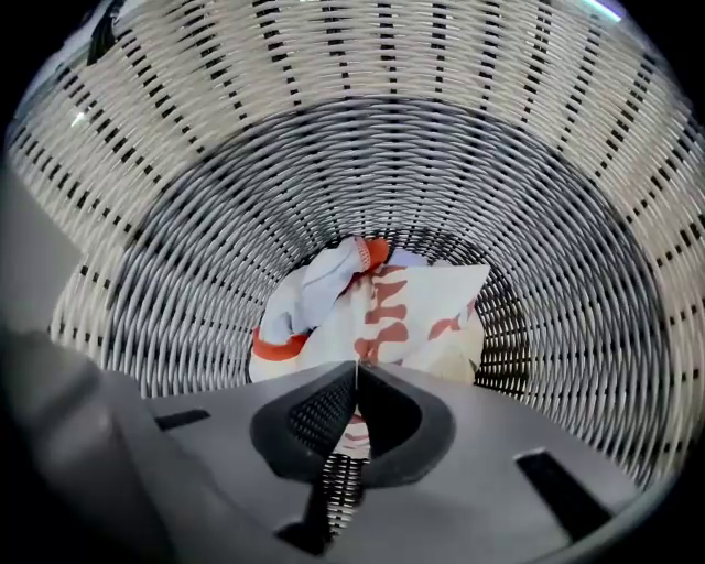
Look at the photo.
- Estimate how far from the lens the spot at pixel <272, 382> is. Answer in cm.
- 7.5 centimeters.
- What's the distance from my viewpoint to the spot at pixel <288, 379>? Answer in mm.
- 79 millimeters.
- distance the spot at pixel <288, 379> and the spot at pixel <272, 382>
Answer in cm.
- 0.8 centimeters.
